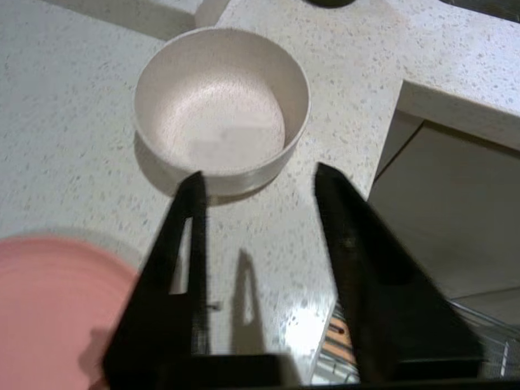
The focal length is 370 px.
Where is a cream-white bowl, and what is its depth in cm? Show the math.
Pixel: (221, 107)
Opposite edges: (221, 28), (221, 196)
Apparent size = 196 − 28 = 168 px
True size ≈ 10.9 cm
Depth = focal length × true size ÷ apparent size = 370 × 10.9 ÷ 168 = 24.0 cm
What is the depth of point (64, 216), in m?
0.25
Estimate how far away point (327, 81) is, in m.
0.28
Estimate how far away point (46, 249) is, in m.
0.21
